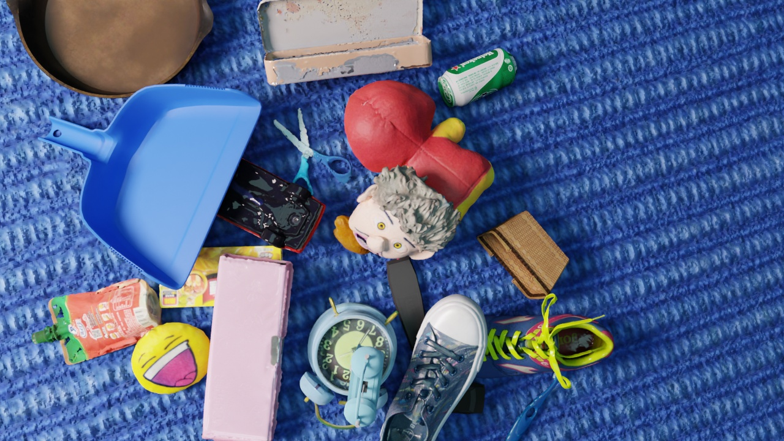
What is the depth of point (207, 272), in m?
0.709
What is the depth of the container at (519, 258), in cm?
74.9
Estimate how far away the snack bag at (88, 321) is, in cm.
69.7
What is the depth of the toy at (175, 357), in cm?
69.4
